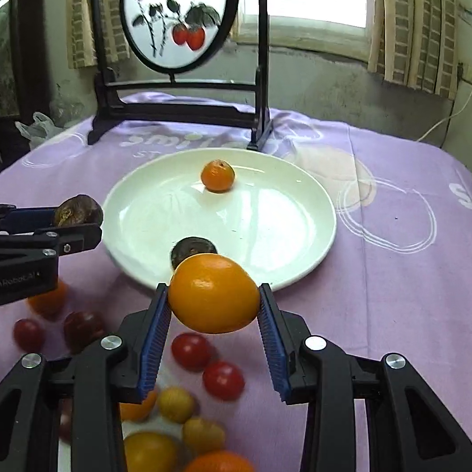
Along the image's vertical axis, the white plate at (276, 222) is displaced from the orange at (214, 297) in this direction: up.
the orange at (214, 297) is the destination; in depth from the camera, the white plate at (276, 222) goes closer
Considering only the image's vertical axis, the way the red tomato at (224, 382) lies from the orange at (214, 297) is down.
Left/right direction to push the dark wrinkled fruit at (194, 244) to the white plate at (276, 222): right.
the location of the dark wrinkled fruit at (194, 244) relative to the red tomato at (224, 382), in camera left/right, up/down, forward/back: 2.4 centimetres left, 8.5 centimetres up and 8.6 centimetres forward
